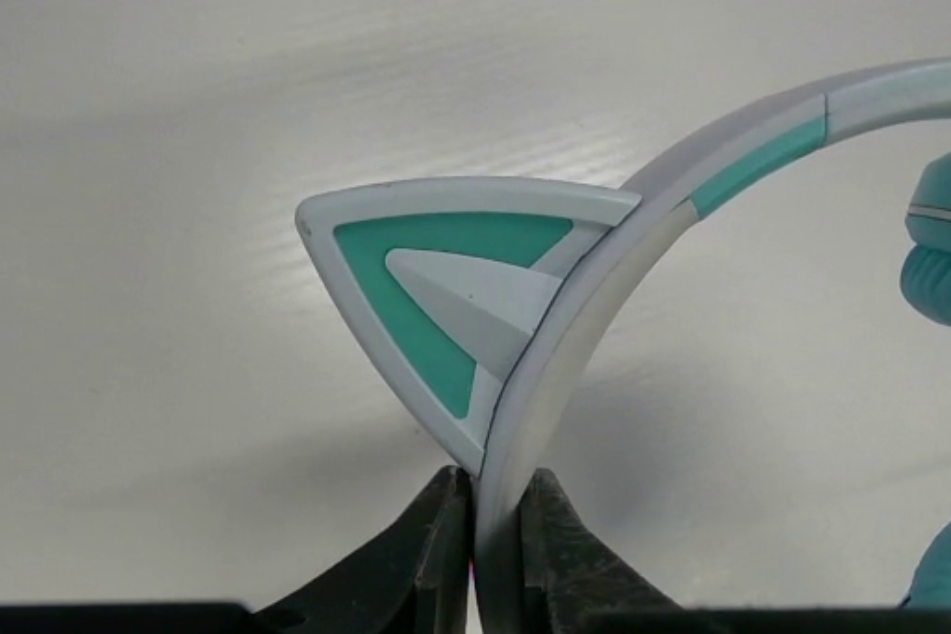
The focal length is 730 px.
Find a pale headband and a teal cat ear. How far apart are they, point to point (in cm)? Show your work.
Pale headband: pixel (603, 262), depth ~ 11.1 cm
Teal cat ear: pixel (436, 280), depth ~ 11.2 cm
Gap across the image ~ 2.6 cm
Depth gap = 11.2 - 11.1 = 0.1 cm
Straight-line distance = sqrt(gap across the image**2 + depth gap**2) = sqrt(2.6**2 + 0.1**2) = 2.6 cm
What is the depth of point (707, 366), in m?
0.291
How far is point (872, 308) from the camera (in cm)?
31.8
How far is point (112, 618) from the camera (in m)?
0.034
